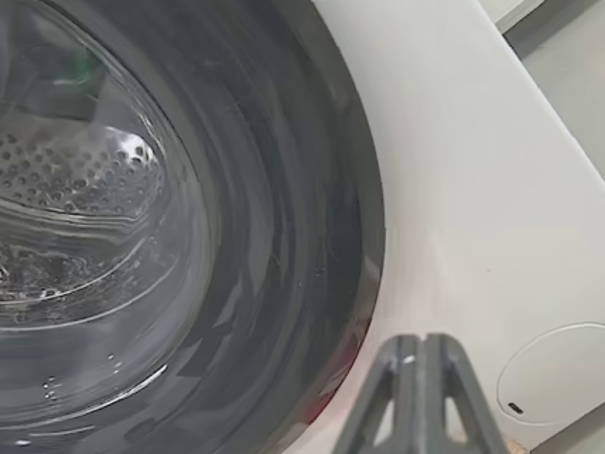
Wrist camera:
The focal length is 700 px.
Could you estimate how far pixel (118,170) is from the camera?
471 mm
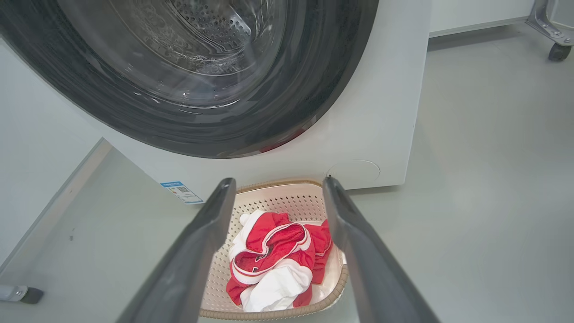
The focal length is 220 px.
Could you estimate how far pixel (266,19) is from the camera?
292 mm
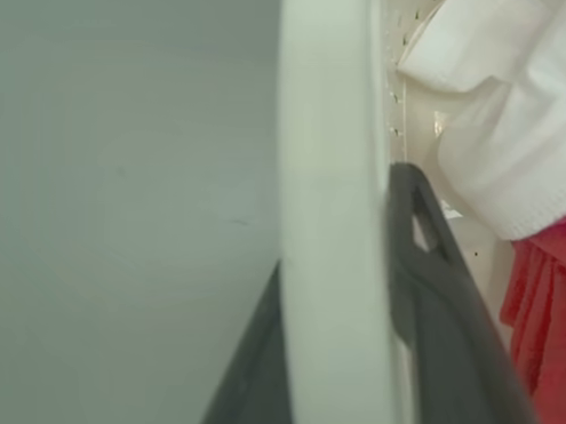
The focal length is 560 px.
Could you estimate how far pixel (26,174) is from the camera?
253 mm
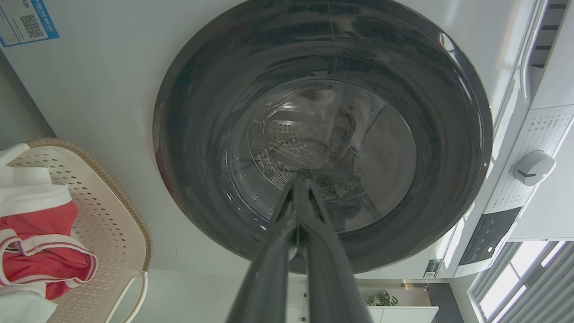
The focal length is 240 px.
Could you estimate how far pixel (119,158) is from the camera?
422 mm
